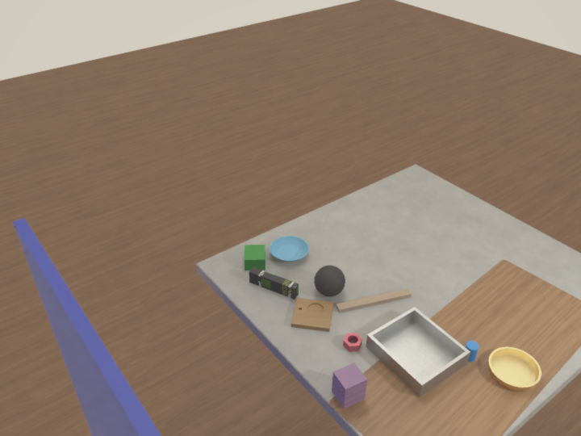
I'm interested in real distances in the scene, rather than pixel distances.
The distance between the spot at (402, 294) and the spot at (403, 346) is 14 cm.
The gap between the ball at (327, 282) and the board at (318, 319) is 1 cm.
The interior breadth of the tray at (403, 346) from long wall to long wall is 11 cm.
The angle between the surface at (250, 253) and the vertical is 90°.
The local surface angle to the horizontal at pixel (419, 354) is 0°.
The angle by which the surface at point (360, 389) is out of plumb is 0°.
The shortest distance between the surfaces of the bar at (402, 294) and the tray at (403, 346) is 6 cm.
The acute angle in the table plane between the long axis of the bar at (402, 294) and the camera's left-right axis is 16°.
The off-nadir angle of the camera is 54°.
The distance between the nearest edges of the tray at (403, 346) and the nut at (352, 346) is 1 cm.
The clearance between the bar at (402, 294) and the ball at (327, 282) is 2 cm.
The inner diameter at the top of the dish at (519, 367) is 8 cm.
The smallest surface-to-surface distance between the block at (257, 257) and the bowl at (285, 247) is 1 cm.
